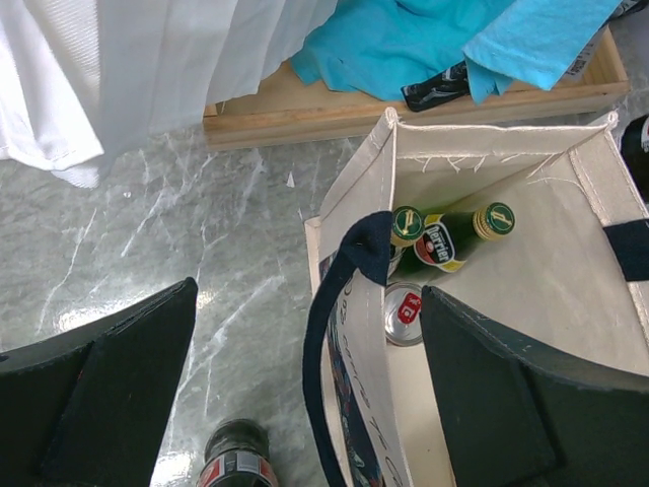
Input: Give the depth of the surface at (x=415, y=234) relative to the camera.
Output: Maybe 10.8 inches.
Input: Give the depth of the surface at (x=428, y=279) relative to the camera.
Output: Maybe 16.5 inches.
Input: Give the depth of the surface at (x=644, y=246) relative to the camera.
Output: Maybe 9.1 inches.
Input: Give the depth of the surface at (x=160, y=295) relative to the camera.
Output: Maybe 5.0 inches.
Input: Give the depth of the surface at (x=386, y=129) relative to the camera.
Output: Maybe 8.3 inches.
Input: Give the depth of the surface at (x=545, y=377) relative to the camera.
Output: Maybe 2.6 inches.
